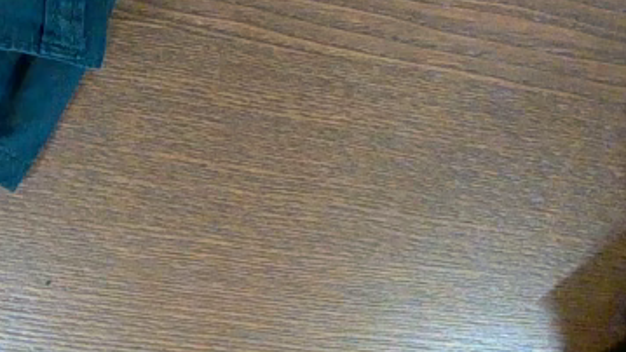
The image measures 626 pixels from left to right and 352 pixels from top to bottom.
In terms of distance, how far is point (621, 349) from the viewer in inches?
9.22

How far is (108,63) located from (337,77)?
0.081m

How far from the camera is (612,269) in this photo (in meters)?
0.227

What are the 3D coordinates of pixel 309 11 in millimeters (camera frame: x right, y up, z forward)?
(-2, 57, 200)

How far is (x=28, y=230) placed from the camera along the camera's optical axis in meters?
0.204

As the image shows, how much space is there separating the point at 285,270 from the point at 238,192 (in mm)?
35

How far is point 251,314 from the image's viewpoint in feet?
0.715

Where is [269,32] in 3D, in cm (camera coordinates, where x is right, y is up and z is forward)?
(-1.6, 5.0, 20.0)

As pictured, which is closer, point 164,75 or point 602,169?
point 164,75

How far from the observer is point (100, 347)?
21.5 centimetres

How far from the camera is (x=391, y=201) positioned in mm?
215

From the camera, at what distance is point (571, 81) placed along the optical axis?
0.697ft

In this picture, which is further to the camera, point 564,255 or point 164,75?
point 564,255

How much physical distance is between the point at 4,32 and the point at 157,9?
55mm

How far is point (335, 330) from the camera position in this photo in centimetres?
22.2

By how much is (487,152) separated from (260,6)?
9.8cm

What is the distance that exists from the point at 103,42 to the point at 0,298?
0.364 ft

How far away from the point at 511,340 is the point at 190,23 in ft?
0.570

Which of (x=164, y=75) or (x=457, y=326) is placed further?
(x=457, y=326)

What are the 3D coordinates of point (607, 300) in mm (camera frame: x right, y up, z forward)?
(117, -50, 230)

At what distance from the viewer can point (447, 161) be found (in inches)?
8.42
